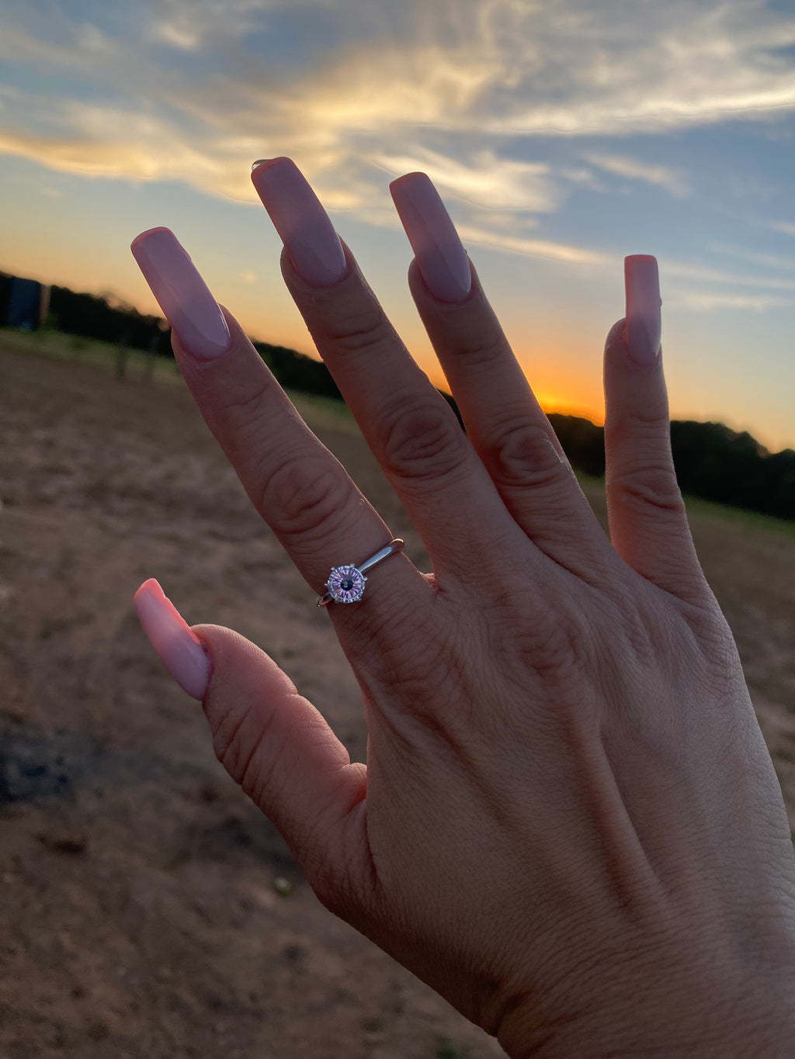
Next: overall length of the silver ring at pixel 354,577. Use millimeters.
19
